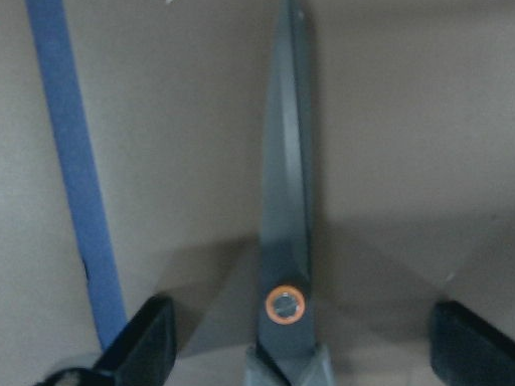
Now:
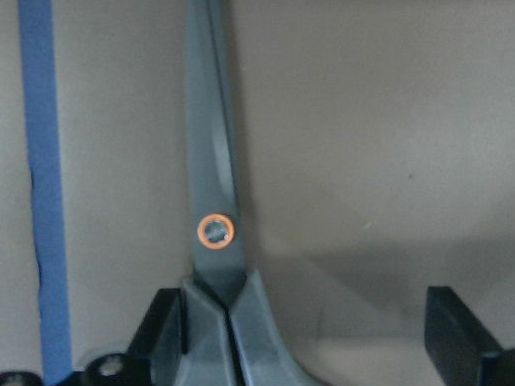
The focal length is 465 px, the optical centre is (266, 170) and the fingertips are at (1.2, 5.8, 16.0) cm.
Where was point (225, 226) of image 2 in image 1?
[296, 300]
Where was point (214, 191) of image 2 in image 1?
[286, 261]
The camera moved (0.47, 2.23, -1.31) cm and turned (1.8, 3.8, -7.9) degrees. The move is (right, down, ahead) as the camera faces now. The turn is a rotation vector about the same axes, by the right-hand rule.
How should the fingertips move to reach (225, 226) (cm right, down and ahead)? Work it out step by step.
Match in image 1: (296, 300)
Lens distortion: small
With the camera's turn undone = (296, 300) rotated by (-1.8, -3.8, 7.9) degrees = (246, 317)
Parallax in y = 317 - 226 = 91 px
Pixels from centre = 317 - 170 = 147 px
Depth = (focal length * move down - pixels from centre * move ahead) / parallax = (465 * 2.23 - 147 * (-1.31)) / 91 = (1036.95 - (-192.57)) / 91 = 1229.52 / 91 = 13.5 cm
Right of the camera = (x - centre x) * depth / focal length = (225 - 266) * 13.5 / 465 = -1.2 cm
Down from the camera = (y - centre y) * depth / focal length = (226 - 170) * 13.5 / 465 = 1.6 cm
Offset = (right, down, depth) - fingertips = (-1.2, 1.6, 13.5) - (1.2, 5.8, 16.0) = (-2.4, -4.2, -2.5) cm
Between the fingers? no
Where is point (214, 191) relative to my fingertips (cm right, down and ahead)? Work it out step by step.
Match in image 1: (286, 261)
Lens distortion: small
With the camera's turn undone = (286, 261) rotated by (-1.8, -3.8, 7.9) degrees = (241, 276)
Parallax in y = 276 - 191 = 85 px
Pixels from centre = 276 - 170 = 106 px
Depth = (focal length * move down - pixels from centre * move ahead) / parallax = (465 * 2.23 - 106 * (-1.31)) / 85 = (1036.95 - (-138.86)) / 85 = 1175.81 / 85 = 13.8 cm
Right of the camera = (x - centre x) * depth / focal length = (214 - 266) * 13.8 / 465 = -1.5 cm
Down from the camera = (y - centre y) * depth / focal length = (191 - 170) * 13.8 / 465 = 0.6 cm
Offset = (right, down, depth) - fingertips = (-1.5, 0.6, 13.8) - (1.2, 5.8, 16.0) = (-2.7, -5.2, -2.2) cm
Between the fingers? no
